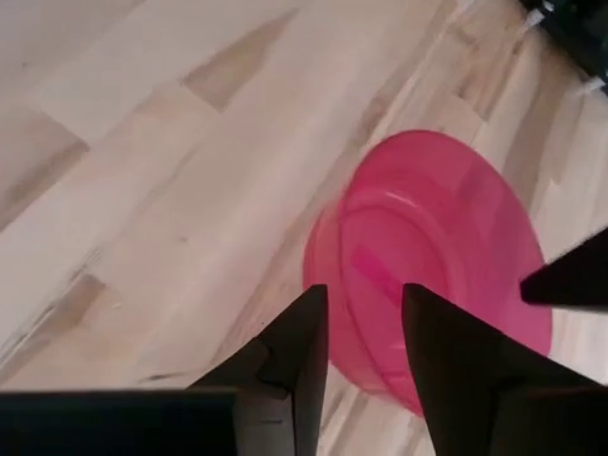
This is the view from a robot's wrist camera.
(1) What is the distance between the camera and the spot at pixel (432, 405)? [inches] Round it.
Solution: 3 inches
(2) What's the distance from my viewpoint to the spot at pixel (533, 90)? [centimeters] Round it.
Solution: 41 centimeters
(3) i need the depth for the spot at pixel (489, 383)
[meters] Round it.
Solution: 0.06 meters
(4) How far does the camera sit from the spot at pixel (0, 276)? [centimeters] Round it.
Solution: 21 centimeters
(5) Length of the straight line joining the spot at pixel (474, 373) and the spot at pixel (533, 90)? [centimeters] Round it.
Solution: 44 centimeters
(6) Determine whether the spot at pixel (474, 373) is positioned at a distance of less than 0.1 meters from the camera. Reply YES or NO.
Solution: YES
